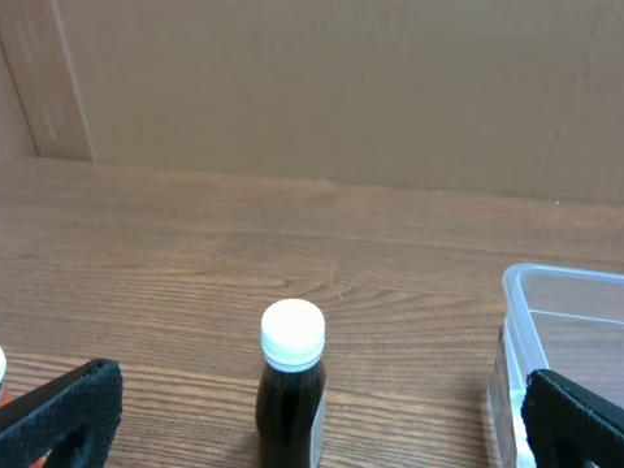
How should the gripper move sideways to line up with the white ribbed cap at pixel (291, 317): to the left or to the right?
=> left
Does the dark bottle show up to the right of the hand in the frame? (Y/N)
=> N
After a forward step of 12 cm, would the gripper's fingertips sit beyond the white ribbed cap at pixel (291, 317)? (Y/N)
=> Y
